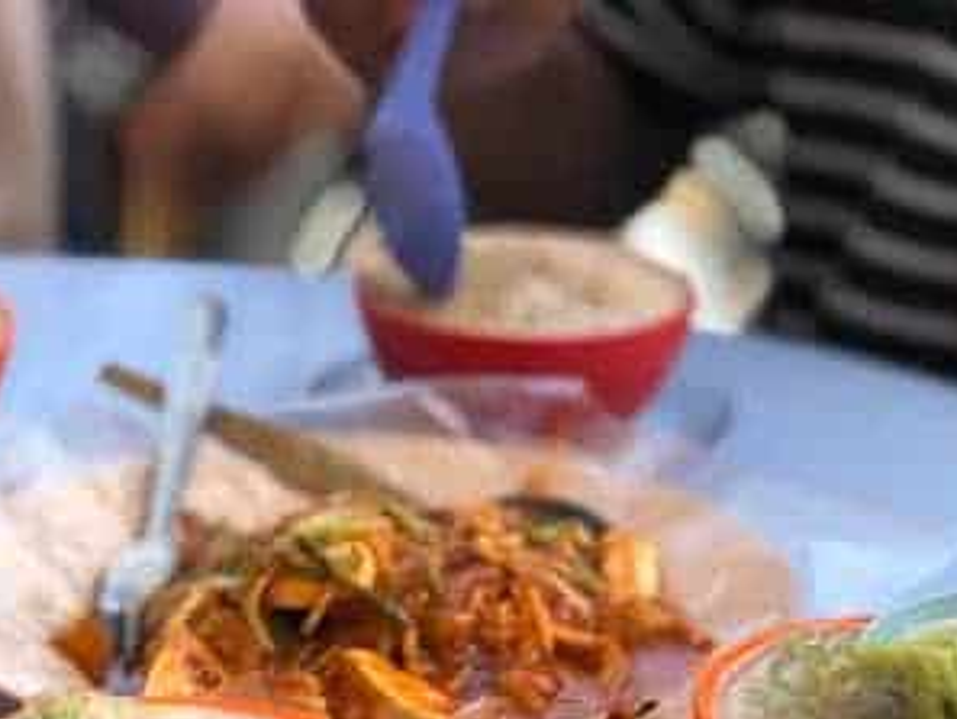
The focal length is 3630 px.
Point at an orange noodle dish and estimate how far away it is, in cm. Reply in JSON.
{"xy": [426, 627], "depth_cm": 96.9}
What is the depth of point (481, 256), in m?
1.19
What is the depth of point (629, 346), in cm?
112.9
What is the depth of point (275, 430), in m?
1.09
